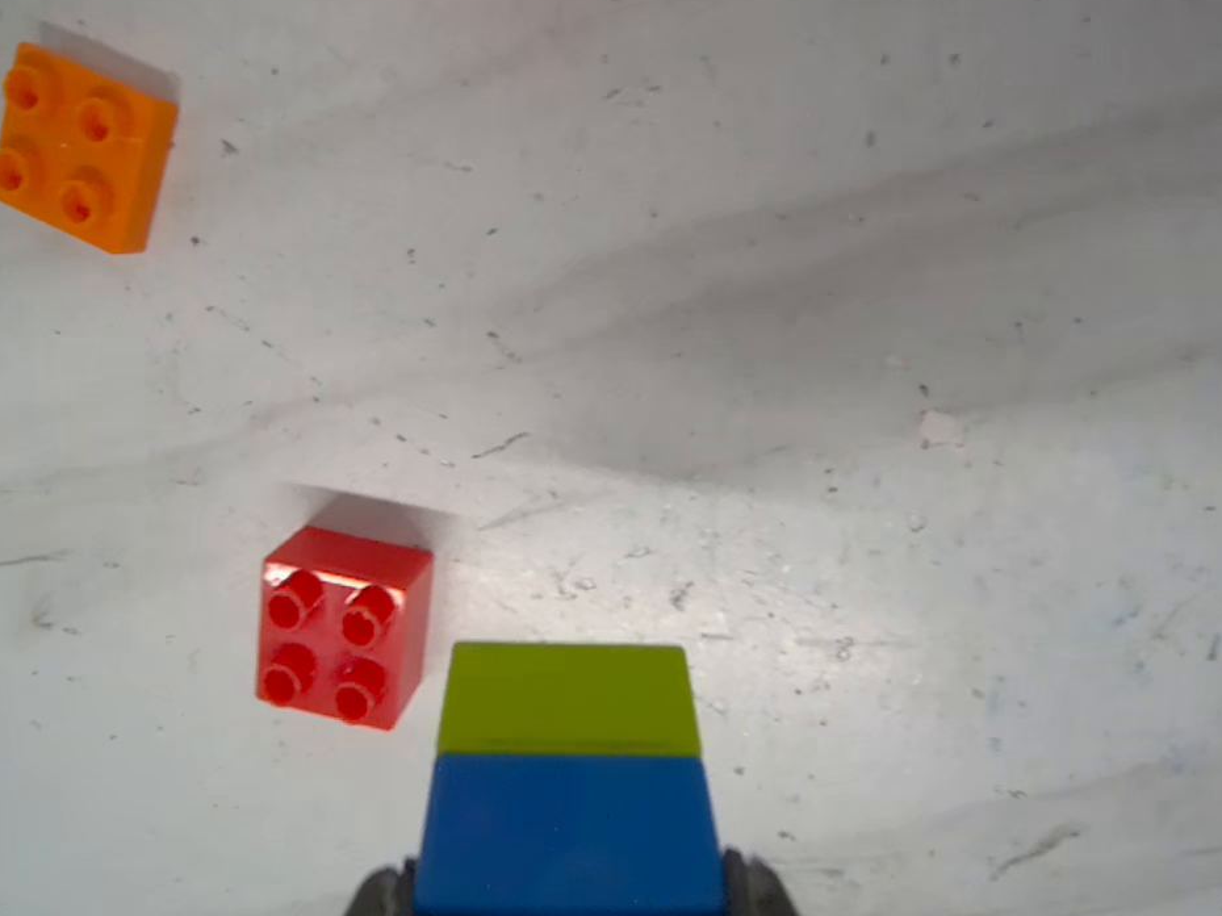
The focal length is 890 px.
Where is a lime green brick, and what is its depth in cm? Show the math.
Pixel: (532, 698)
Edges: (445, 698), (692, 702)
Size in pixels = sqrt((692 - 445)**2 + (702 - 698)**2) = 247 px
Real size ~ 3.0 cm
Depth = focal length * real size / size in pixels = 890 * 3.0 / 247 = 10.8 cm
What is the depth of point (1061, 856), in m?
0.187
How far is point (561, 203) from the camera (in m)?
0.178
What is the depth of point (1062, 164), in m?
0.162
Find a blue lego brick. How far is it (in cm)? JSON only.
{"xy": [568, 874], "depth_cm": 8.7}
